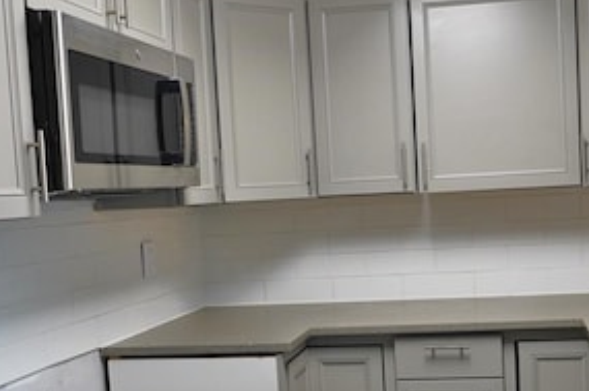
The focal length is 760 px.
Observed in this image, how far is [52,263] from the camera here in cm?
244

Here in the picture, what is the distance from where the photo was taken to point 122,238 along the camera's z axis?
9.42 feet

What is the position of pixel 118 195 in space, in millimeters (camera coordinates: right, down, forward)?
(-551, 6, 2561)

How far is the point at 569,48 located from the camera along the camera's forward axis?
9.21 ft

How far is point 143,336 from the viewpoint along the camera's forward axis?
9.29 feet

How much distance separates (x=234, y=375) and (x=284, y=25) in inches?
53.5

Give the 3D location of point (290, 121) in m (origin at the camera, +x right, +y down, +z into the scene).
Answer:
(-0.01, -0.29, 3.06)

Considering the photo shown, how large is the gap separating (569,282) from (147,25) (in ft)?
6.35

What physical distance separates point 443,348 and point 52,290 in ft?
4.29

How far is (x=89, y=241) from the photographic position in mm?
2664

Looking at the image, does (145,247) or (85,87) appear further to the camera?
(145,247)

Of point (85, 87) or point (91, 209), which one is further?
point (91, 209)

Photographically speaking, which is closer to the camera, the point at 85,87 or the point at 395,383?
the point at 85,87

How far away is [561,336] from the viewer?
2.58 metres

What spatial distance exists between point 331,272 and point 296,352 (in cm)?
72

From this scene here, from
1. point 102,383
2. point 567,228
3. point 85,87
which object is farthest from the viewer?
point 567,228

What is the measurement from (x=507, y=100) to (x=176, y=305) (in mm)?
1578

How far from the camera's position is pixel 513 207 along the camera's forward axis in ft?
10.4

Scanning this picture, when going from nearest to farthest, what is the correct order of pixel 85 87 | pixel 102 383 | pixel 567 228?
pixel 85 87 < pixel 102 383 < pixel 567 228

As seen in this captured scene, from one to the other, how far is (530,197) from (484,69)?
0.62 m

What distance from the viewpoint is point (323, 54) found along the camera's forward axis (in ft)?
10.0

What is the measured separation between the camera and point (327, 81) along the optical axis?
3.05 metres

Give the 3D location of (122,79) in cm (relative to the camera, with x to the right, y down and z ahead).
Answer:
(-45, -31, 219)
